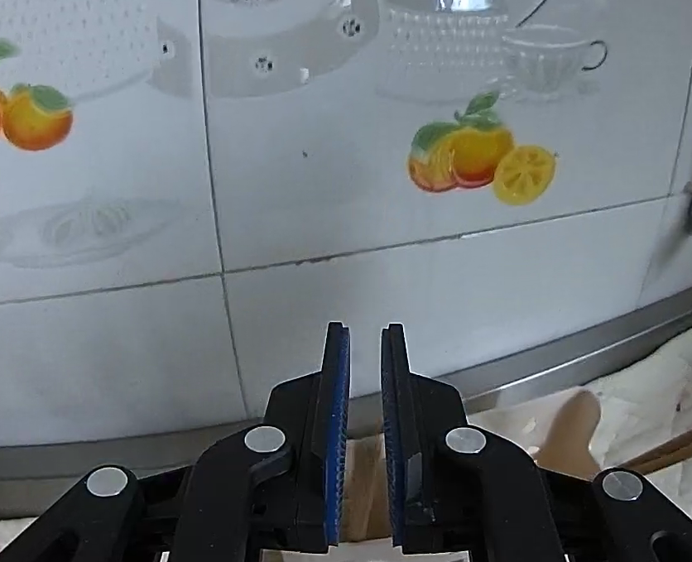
The nearer to the camera, of the point at (117, 73) and the point at (631, 216), is the point at (117, 73).
The z-distance from the camera to the point at (428, 21) is 8.5 in.
Between the point at (18, 321) and the point at (667, 487), the more distant from the lens is the point at (667, 487).
The point at (155, 271) lies at roughly 9.5 in from the camera.
The estimated distance from the point at (428, 21) to the point at (155, 271) is 7.1 in.
The camera sees the point at (122, 146) at a depth of 8.0 in.
The distance from the point at (18, 321) to the point at (117, 73) is 5.6 in.
